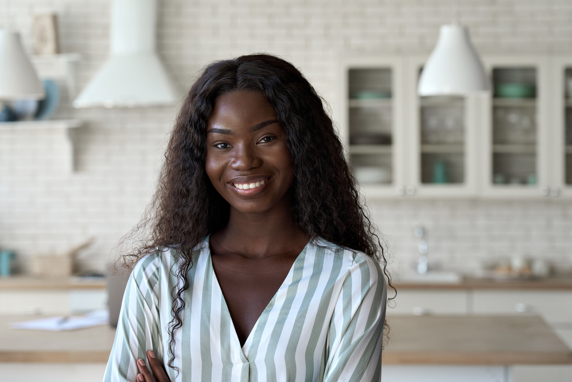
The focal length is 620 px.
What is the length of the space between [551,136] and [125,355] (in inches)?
144

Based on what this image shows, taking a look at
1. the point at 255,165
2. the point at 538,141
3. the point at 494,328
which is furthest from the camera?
the point at 538,141

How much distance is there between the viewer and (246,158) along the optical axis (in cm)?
134

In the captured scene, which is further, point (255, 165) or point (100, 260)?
point (100, 260)

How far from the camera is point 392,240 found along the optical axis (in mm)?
4672

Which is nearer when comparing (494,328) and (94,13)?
(494,328)

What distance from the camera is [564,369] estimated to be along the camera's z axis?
155 inches

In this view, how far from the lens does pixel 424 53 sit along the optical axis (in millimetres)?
4359

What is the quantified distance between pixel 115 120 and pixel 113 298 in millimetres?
2427

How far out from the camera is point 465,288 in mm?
4141

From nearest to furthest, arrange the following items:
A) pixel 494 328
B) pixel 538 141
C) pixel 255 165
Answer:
pixel 255 165, pixel 494 328, pixel 538 141

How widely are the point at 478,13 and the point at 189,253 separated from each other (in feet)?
12.5

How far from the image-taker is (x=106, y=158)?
4758 millimetres

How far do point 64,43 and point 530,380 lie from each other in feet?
13.3

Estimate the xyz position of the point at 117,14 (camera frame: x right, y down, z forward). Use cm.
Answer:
(-123, -128, 452)

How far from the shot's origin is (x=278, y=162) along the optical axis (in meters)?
1.39

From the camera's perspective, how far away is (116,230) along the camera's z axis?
15.7ft

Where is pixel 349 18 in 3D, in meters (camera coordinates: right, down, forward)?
(0.47, -1.29, 4.63)

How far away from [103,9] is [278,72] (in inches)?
148

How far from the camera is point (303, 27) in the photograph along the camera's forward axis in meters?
4.66

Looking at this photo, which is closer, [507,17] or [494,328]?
[494,328]

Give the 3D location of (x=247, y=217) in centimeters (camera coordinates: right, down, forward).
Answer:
(-9, 6, 148)

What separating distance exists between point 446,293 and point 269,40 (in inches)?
87.9
